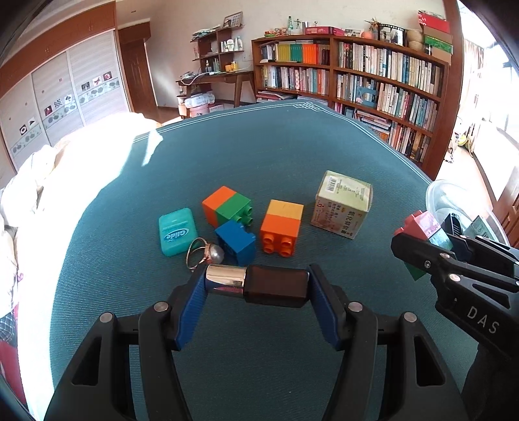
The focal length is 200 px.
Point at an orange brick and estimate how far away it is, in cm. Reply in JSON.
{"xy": [224, 193], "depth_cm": 19.5}
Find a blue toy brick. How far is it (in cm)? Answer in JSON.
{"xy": [235, 240], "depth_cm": 15.7}
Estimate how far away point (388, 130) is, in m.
1.051
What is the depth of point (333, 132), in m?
0.351
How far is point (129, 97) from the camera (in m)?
2.211
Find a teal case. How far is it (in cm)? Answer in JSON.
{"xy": [177, 230], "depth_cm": 18.4}
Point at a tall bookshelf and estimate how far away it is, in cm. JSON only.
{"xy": [413, 126], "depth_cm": 86.7}
